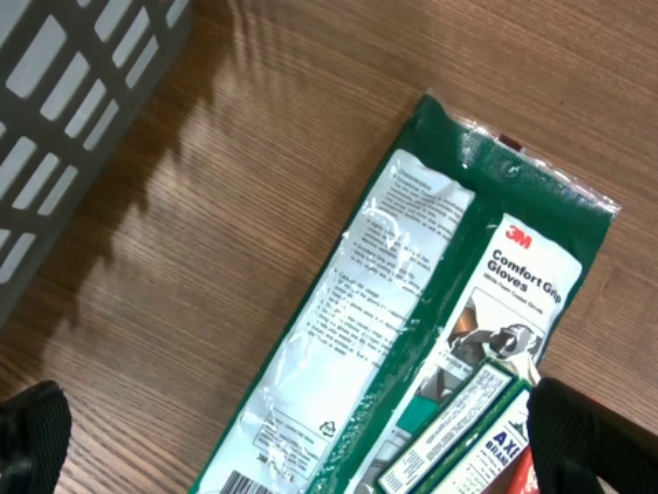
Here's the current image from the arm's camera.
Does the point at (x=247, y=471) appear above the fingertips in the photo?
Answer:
no
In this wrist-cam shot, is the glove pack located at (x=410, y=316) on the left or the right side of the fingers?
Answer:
right
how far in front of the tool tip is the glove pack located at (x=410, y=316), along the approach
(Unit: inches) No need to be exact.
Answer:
5 inches
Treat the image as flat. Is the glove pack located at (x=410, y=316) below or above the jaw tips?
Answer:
above
